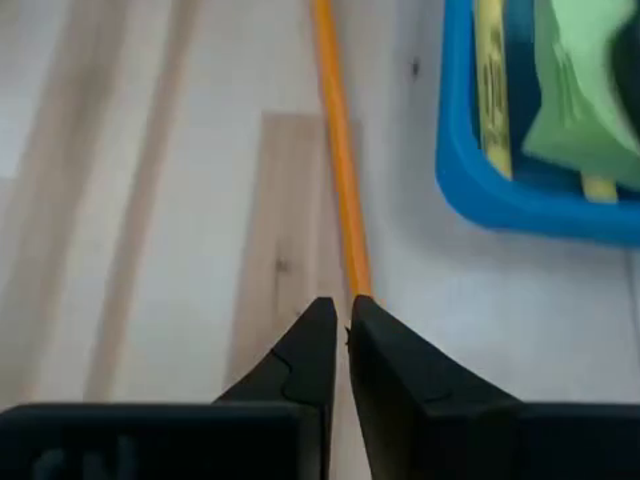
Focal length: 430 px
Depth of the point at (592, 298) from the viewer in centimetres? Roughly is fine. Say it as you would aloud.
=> Fifteen centimetres.
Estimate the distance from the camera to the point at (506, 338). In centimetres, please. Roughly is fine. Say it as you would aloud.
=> Fourteen centimetres.
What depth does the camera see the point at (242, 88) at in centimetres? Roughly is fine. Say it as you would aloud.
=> Sixteen centimetres.
